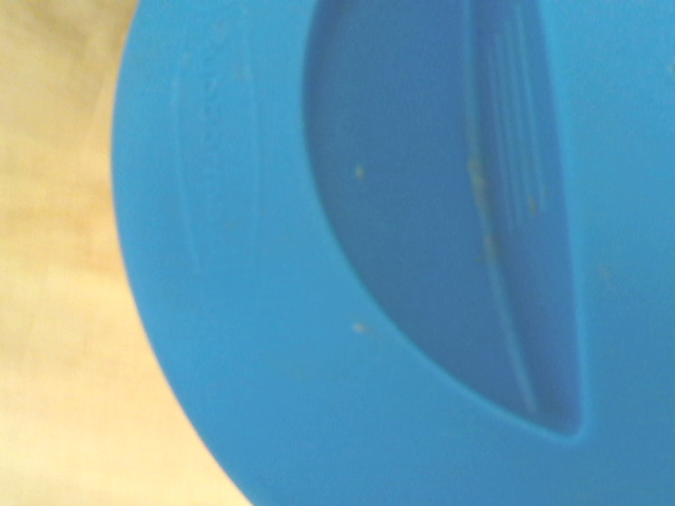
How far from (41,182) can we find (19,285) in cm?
5.6

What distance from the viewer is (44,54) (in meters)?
0.35

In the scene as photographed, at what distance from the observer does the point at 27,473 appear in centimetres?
33.3

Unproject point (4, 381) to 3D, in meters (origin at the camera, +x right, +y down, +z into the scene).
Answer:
(-0.175, 0.070, 0.339)

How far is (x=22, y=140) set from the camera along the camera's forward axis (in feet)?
1.15

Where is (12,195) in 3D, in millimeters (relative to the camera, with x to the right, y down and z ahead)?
(-176, -28, 347)

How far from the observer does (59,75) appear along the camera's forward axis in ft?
1.17

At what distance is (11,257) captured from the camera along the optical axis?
34.5 cm

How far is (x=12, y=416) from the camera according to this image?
33.8cm

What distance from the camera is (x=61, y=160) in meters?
0.35

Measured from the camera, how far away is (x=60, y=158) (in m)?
0.35

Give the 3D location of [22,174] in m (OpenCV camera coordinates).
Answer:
(-0.171, -0.039, 0.349)

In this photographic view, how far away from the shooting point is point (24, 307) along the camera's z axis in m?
0.34

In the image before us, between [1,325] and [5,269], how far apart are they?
3.0 cm
